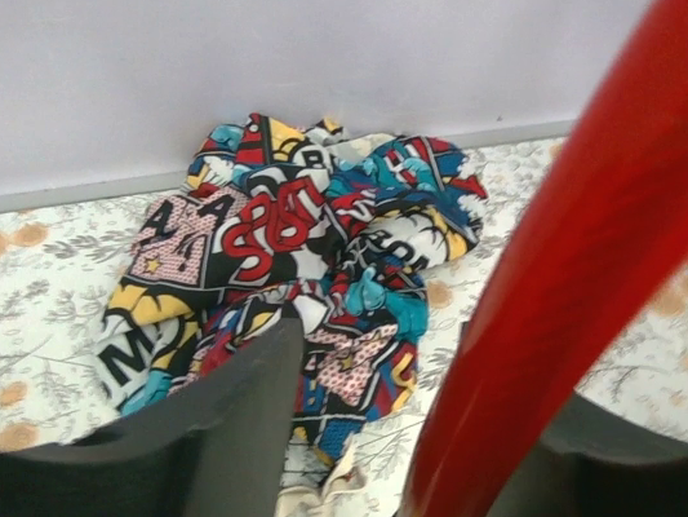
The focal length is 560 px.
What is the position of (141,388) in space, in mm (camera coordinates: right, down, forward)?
(-158, 102, 447)

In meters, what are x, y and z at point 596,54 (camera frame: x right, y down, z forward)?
(0.286, -0.230, 0.604)

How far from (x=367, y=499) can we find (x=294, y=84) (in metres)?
0.389

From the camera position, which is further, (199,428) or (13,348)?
(13,348)

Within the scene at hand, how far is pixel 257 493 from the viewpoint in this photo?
0.358 ft

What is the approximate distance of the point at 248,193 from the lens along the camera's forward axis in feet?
1.613

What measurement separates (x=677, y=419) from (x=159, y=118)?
1.797 feet

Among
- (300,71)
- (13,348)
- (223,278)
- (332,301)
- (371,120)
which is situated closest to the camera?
(332,301)

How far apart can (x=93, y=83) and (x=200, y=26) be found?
11.2cm

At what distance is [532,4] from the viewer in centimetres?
53.7

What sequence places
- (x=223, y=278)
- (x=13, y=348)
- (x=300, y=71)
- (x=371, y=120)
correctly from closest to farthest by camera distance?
(x=223, y=278) < (x=13, y=348) < (x=300, y=71) < (x=371, y=120)

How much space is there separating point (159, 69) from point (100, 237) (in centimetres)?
16.9

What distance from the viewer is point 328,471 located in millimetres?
419

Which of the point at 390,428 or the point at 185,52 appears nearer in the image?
the point at 390,428

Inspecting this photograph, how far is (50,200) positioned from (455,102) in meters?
0.438

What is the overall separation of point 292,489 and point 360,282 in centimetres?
16.6

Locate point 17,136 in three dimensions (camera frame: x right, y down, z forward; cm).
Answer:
(-30.5, -11.4, 54.3)

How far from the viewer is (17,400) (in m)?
0.457

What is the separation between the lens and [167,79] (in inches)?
20.76

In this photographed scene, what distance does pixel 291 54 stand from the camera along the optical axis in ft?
1.749

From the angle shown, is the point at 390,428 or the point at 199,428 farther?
the point at 390,428

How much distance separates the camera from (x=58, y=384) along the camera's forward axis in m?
0.465

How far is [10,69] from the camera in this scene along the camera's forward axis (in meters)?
0.490
